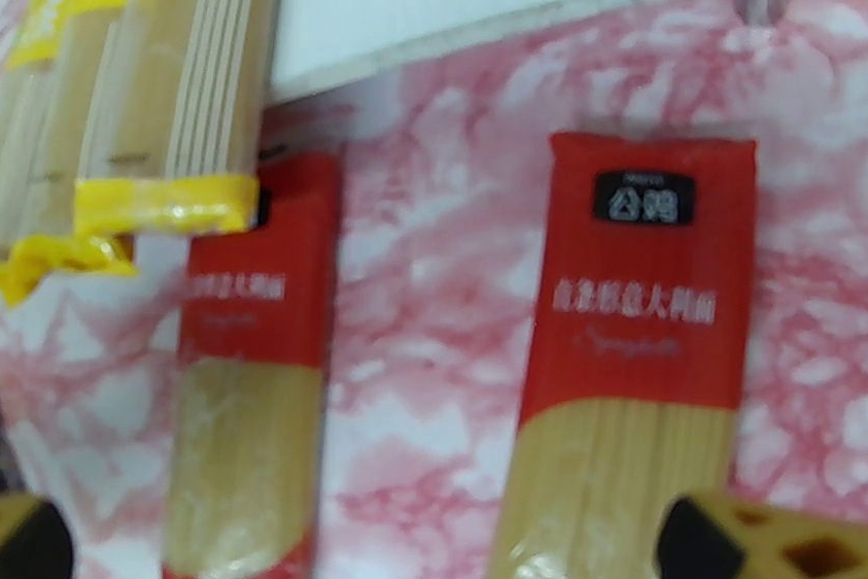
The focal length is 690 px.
**Question:** Swinging the camera left or right: which one points it more away from the pasta package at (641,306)? Answer in JSON.
**Answer:** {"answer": "left"}

**Question:** Should the gripper head left in the camera's view if it wants to get sideways closer to the yellow pack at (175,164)? Answer in JSON.
**Answer:** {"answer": "yes"}

**Question:** If the arm jogs its gripper a bit to the left in the camera image, does that move it toward or away from the pasta package? Answer in JSON.
**Answer:** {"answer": "away from"}

**Question:** Relative to the yellow pack, is a leftward gripper move in the camera view a move toward or away from it? Answer in JSON.
**Answer:** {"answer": "toward"}

